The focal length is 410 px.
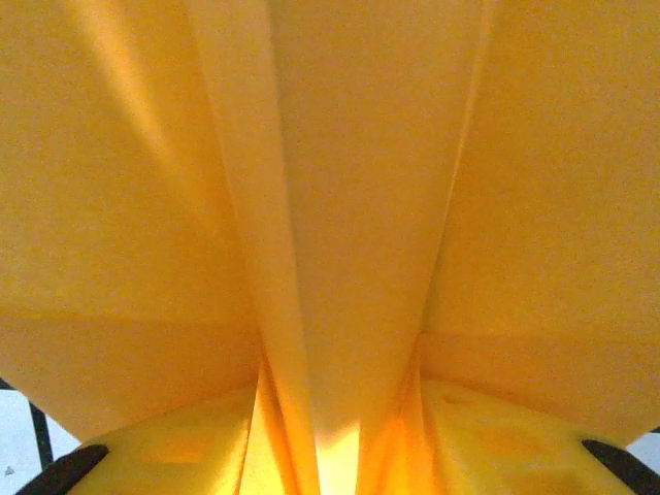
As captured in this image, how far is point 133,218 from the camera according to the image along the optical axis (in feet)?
0.251

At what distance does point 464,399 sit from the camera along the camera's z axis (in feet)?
0.255

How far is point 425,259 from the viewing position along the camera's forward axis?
78 mm

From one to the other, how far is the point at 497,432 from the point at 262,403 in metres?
0.045

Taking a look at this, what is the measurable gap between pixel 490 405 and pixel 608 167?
4.8cm

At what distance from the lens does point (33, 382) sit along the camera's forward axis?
0.301ft

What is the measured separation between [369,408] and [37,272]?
0.073 meters

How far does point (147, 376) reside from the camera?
91 mm

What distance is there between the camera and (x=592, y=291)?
80mm

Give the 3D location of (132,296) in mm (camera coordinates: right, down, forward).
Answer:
(-41, 9, 84)

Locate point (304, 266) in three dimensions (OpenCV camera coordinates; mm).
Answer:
(-4, 3, 71)

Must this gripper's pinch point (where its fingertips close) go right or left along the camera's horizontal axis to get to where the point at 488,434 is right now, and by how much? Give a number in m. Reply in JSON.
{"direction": "right", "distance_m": 0.025}

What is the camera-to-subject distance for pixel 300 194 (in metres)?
0.065

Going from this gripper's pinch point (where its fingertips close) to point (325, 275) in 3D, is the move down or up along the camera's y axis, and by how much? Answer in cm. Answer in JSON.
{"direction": "up", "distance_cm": 3.0}

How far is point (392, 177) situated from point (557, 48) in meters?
0.033

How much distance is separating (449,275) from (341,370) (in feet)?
0.093

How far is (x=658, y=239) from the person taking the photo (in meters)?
0.075

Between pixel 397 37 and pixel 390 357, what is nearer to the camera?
pixel 397 37

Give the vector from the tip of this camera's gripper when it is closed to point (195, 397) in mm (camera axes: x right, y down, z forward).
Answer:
(-33, -1, 1)

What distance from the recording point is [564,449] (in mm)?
60

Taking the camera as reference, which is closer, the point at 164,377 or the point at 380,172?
the point at 380,172

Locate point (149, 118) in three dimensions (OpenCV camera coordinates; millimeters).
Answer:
(-30, -22, 68)

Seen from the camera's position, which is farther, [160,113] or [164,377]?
[164,377]

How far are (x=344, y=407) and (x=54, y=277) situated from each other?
2.53 inches

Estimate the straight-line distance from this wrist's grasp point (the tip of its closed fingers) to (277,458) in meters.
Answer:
0.018
